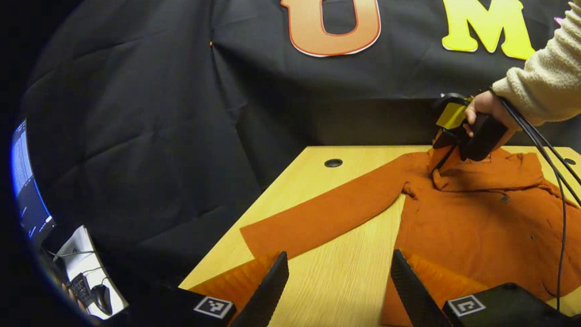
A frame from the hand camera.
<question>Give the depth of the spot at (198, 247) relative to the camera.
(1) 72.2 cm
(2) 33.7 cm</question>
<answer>(1) 72.2 cm</answer>
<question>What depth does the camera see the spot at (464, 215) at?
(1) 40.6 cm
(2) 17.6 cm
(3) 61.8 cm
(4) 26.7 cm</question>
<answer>(4) 26.7 cm</answer>
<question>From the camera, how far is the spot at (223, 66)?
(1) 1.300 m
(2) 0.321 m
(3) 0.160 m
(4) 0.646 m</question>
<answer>(4) 0.646 m</answer>
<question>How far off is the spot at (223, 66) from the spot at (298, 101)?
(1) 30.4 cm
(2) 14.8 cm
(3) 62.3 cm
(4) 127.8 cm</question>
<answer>(1) 30.4 cm</answer>
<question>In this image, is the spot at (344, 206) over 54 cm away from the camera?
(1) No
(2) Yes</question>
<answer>(1) No</answer>
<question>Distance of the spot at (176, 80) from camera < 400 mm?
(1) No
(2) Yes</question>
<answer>(1) No</answer>
